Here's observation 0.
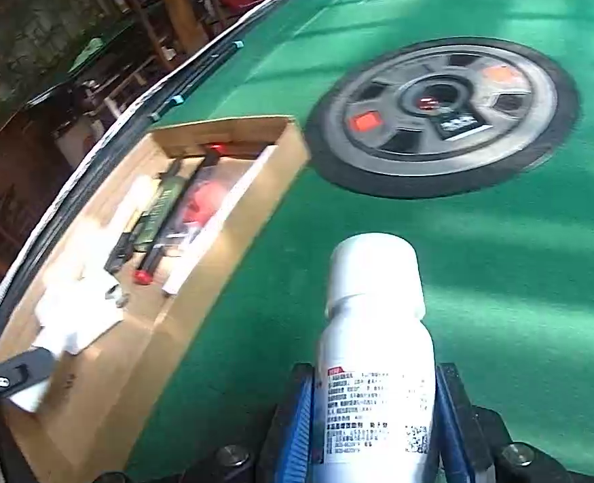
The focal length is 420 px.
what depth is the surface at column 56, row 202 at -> 50.1 cm
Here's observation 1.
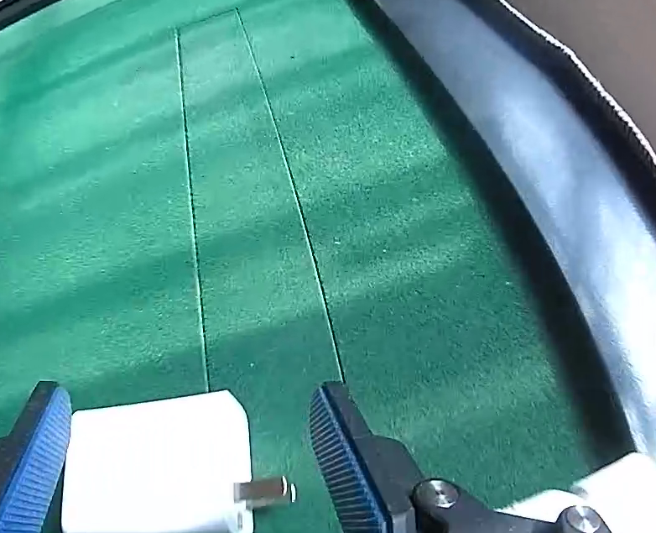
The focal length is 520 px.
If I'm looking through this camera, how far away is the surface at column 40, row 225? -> 25.0 cm
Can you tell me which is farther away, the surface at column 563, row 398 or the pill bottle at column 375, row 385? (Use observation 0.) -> the surface at column 563, row 398
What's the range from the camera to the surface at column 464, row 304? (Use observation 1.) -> 18.7 cm
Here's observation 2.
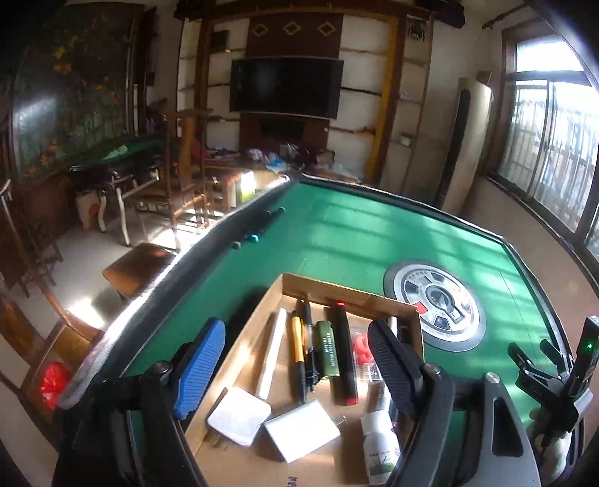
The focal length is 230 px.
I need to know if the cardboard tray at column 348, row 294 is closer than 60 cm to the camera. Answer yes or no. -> yes
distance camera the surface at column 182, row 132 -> 109.0 cm
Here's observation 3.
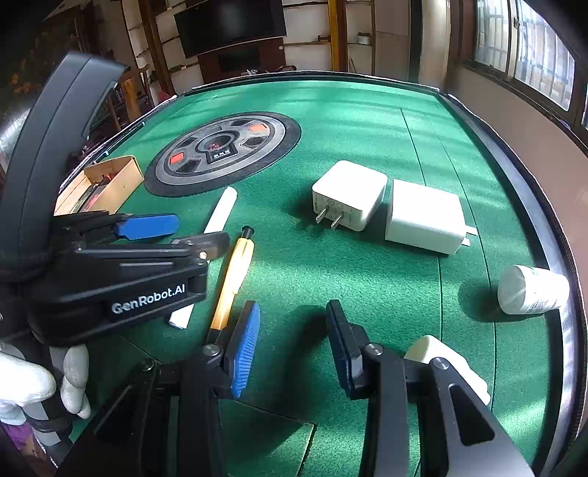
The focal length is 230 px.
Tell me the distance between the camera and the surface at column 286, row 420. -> 9.2 cm
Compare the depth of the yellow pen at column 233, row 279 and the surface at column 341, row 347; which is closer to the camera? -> the surface at column 341, row 347
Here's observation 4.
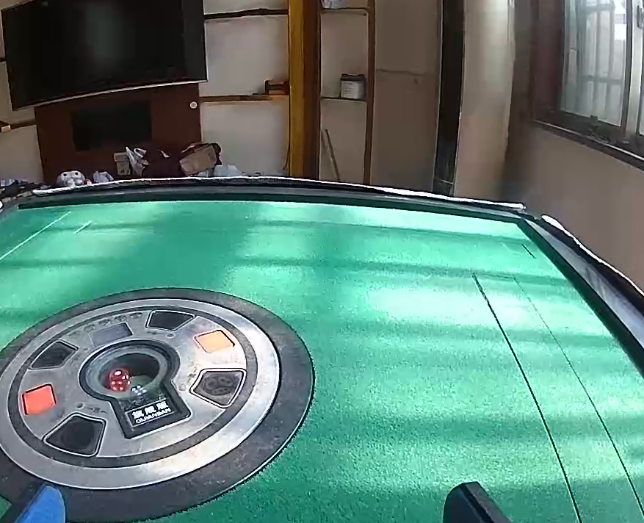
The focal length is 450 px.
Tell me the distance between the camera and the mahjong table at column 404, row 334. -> 32.4 cm
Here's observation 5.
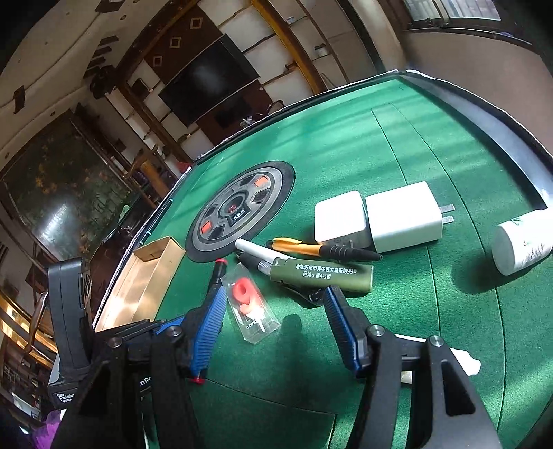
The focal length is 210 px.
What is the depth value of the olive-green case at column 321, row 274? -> 15.1 cm
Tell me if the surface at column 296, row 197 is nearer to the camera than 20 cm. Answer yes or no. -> no
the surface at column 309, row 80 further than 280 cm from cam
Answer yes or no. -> no
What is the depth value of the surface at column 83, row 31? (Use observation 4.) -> 202.2 cm
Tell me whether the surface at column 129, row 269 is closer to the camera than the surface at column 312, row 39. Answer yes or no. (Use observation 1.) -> yes
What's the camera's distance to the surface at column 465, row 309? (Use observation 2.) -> 33.6 cm
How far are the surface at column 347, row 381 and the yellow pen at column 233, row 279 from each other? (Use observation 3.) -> 9.8 cm
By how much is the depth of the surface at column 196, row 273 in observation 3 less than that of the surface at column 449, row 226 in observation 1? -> 11.6 cm
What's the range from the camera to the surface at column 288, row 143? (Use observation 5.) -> 41.8 cm
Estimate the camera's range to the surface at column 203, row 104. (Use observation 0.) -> 50.4 cm
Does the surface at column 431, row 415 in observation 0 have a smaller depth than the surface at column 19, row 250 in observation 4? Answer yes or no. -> yes
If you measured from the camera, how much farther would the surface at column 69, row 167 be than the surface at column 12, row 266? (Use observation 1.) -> 3.8 cm
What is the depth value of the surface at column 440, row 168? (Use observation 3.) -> 20.4 cm
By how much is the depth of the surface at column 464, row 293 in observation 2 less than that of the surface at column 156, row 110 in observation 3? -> 15.0 cm
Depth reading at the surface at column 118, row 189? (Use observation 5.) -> 278.6 cm
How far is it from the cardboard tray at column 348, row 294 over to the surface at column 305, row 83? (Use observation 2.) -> 237.9 cm
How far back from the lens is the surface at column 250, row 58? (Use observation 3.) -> 177.8 cm
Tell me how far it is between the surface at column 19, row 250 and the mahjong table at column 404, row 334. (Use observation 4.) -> 45.2 cm
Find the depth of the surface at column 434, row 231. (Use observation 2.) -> 58.0 cm
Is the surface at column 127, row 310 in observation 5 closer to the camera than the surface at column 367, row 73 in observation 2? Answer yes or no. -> yes
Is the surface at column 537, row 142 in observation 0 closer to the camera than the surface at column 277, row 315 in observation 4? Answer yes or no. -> yes
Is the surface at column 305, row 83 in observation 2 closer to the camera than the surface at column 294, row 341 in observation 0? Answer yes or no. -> no
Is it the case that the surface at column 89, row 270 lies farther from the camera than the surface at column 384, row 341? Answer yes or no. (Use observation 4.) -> yes
